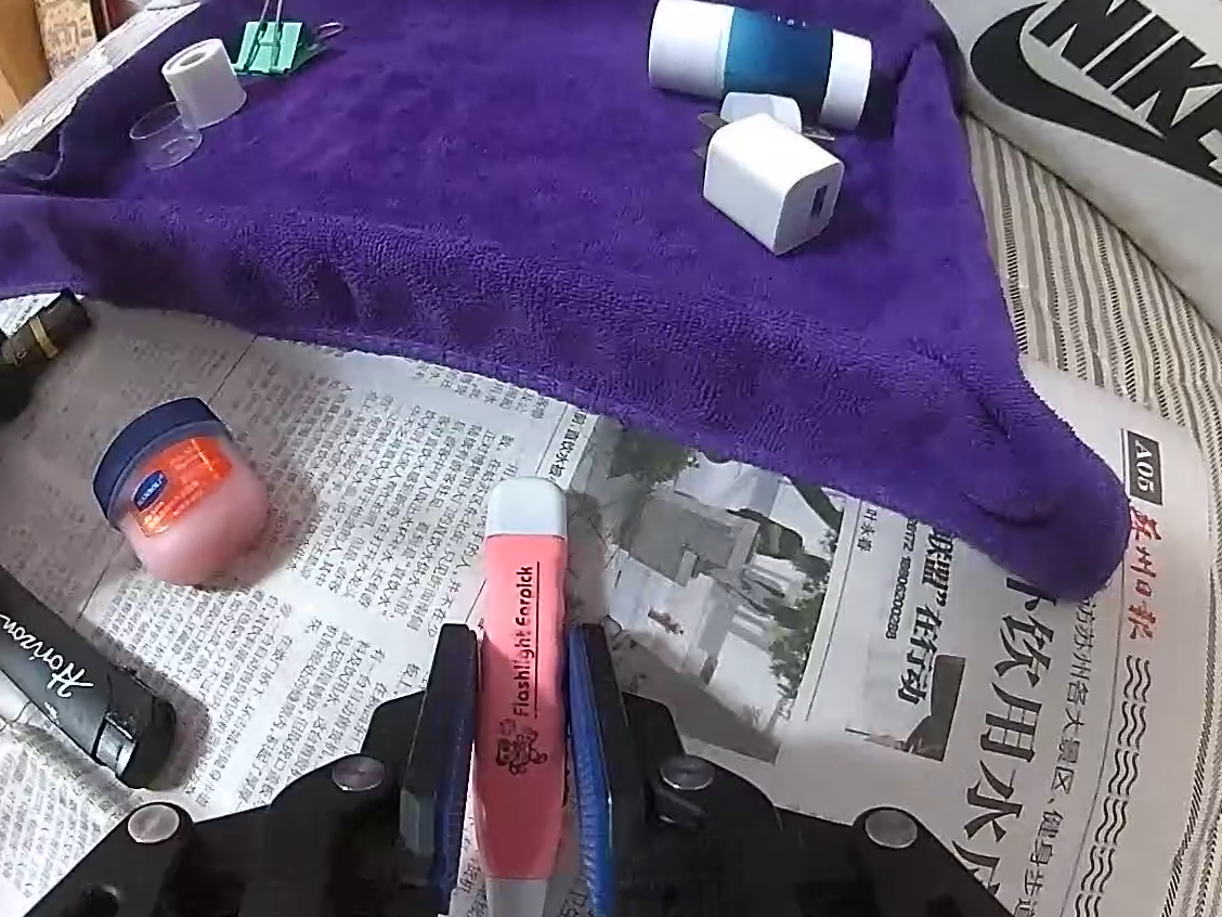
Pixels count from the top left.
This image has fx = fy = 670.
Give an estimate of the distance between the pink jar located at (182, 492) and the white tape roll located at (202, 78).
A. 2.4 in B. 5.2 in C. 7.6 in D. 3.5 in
C
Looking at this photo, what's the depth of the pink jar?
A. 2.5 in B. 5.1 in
B
